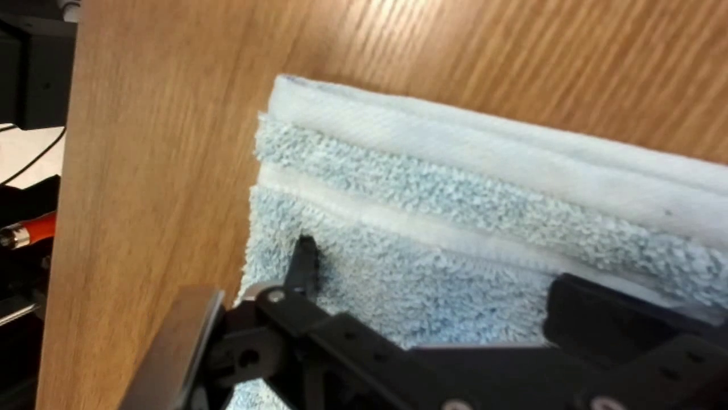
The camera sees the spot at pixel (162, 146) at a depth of 177mm.
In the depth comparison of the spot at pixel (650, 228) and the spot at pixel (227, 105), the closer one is the spot at pixel (650, 228).
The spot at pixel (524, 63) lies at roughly 122mm from the camera.
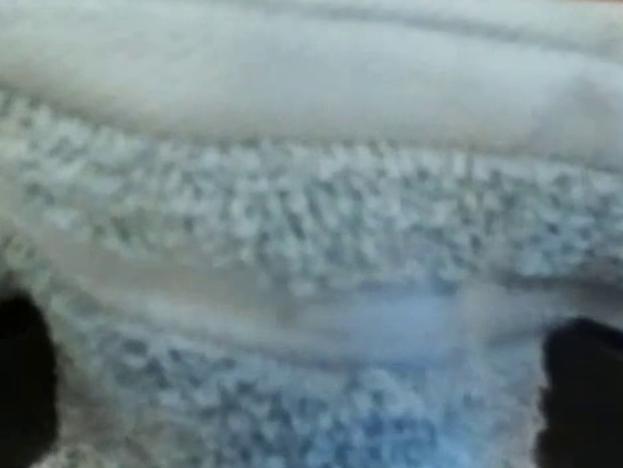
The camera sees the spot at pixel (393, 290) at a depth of 134mm.
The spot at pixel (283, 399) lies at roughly 138mm from the camera.
